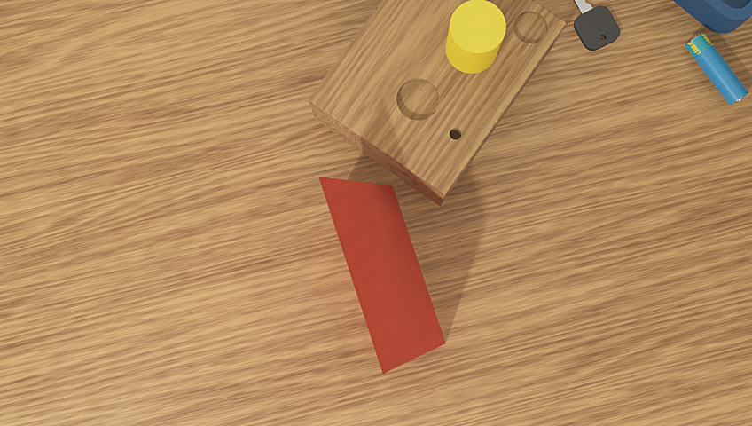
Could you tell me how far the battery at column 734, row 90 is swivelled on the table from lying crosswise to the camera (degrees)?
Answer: 56
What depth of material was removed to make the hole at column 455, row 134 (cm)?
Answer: 1
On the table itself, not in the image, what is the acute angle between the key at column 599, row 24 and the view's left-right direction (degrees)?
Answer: 63
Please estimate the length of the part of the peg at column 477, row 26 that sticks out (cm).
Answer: 4
